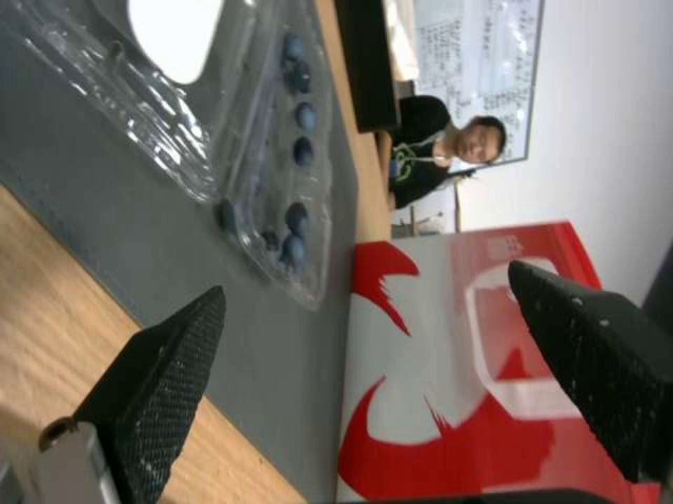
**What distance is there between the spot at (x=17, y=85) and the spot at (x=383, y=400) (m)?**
0.344 meters

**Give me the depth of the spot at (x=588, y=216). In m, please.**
2.895 meters

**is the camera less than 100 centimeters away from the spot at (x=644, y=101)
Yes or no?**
no

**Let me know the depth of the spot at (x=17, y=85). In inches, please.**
4.1 inches

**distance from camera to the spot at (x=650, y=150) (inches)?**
99.7 inches

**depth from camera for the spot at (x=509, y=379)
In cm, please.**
33.0 centimeters

